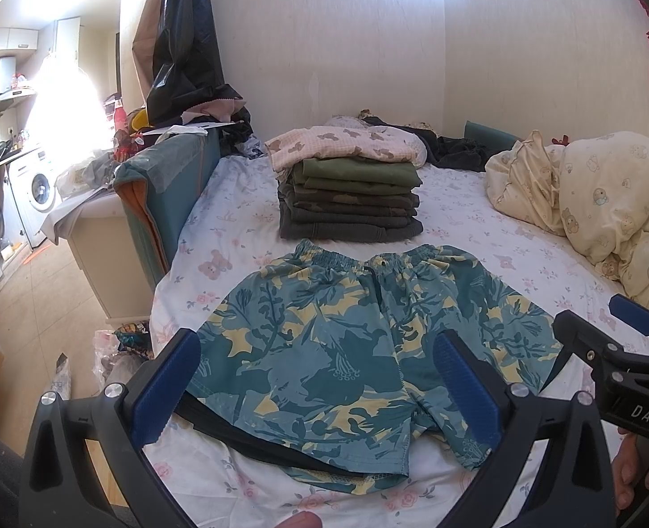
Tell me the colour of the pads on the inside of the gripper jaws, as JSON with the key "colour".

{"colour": "dark blue"}

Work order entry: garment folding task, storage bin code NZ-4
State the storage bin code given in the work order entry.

NZ-4

For this image, determine the depth of the spot at x=496, y=143.

1155 mm

Which object has the greater depth, the point at x=163, y=189 or the spot at x=418, y=191?

the spot at x=418, y=191

depth check: the spot at x=286, y=184 vs the spot at x=274, y=83, which is farther

the spot at x=274, y=83

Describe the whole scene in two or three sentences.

A pair of patterned shorts is spread out on a bed with a floral sheet, in front of a stack of folded clothes and fabric. Black gripper jaws with blue pads reach in from the bottom of the view, and bunched-up bedding lies on the right. On the left, a tiled floor leads to a bright area with a white front-loading washing machine.

